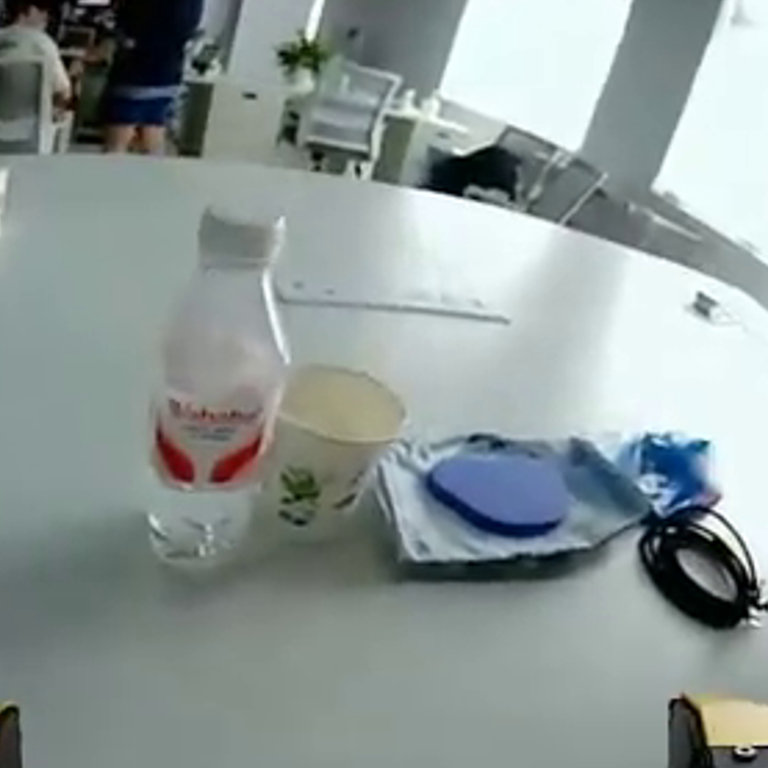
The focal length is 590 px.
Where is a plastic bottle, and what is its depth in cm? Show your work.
Location: (217, 400)
Edges: (162, 378), (279, 400)
Apparent size = sqrt((279 - 162)**2 + (400 - 378)**2) = 119 px
Physical size ~ 4.9 cm
Distance = focal length * physical size / apparent size = 590 * 4.9 / 119 = 24.3 cm
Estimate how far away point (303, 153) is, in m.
2.942
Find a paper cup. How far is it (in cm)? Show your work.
Location: (339, 417)
Edges: (311, 536), (352, 372)
Apparent size = sqrt((352 - 311)**2 + (536 - 372)**2) = 169 px
Physical size ~ 9.2 cm
Distance = focal length * physical size / apparent size = 590 * 9.2 / 169 = 32.1 cm
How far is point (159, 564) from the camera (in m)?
0.292
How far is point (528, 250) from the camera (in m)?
0.974
